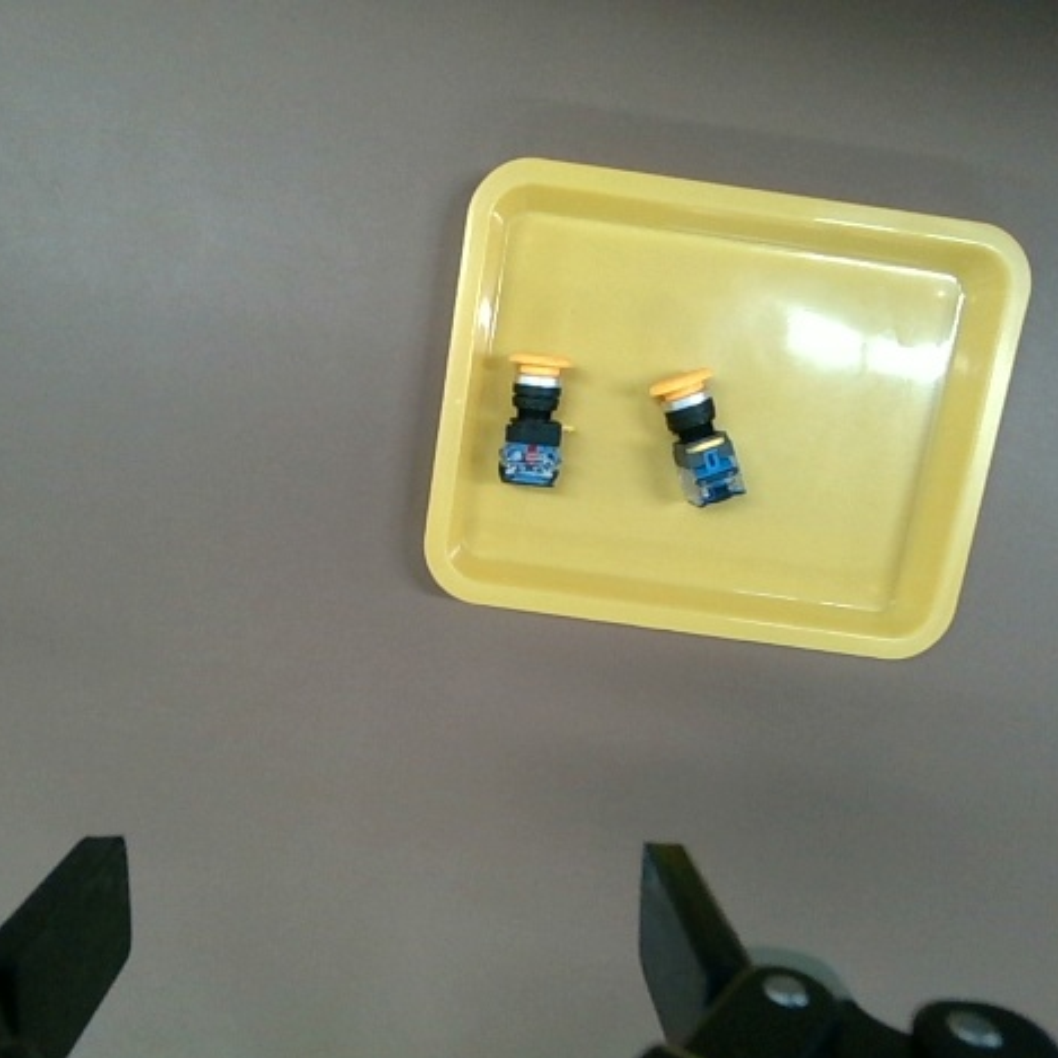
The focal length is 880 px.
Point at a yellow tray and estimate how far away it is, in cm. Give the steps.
Position in the image: (858, 328)
Endpoints: (448, 372), (990, 449)
Span in pixels = √((990 - 448)² + (449 - 372)²) = 547 px
Real span ≈ 33.1 cm
Distance = focal length · real span / span in pixels = 880 · 33.1 / 547 = 53.3 cm
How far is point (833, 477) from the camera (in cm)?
55.2
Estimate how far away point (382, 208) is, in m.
0.529
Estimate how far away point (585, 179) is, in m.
0.506
